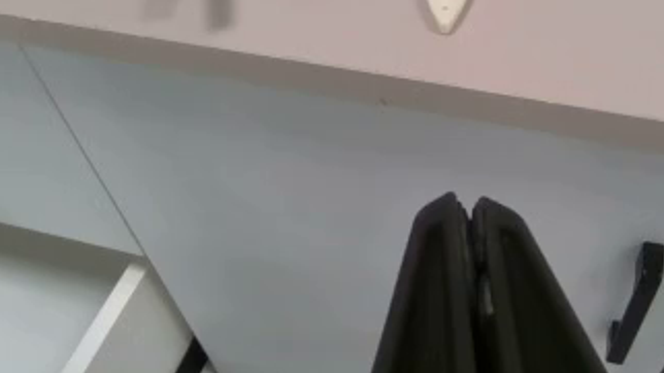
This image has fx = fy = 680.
Quick check: how far is pixel [95, 56] from pixel [283, 355]?
[A] 13.8 in
[B] 23.0 in
=> [A] 13.8 in
Quick check: how far is pixel [660, 58] from pixel [448, 180]?
[A] 4.8 in
[B] 2.8 in
=> [A] 4.8 in
Quick check: how far is pixel [58, 139] from pixel [124, 130]?
[A] 1.6 in
[B] 2.5 in
=> [B] 2.5 in
Depth of pixel [448, 180] from the viewer?
[A] 20.5 in
[B] 9.7 in
[C] 14.1 in
[D] 29.7 in
=> [C] 14.1 in
Does pixel [660, 58] lie beyond 4.9 in of the camera?
[A] No
[B] Yes
=> [B] Yes
how far away is pixel [58, 139] from the camera in this shot
[A] 18.3 in
[B] 26.5 in
=> [A] 18.3 in
Which is nearer in depth, pixel [124, 130] or pixel [283, 355]?
[A] pixel [124, 130]
[B] pixel [283, 355]
=> [A] pixel [124, 130]
What's the camera depth reading for pixel [456, 178]?
[A] 14.0 in
[B] 6.8 in
[C] 3.3 in
=> [A] 14.0 in
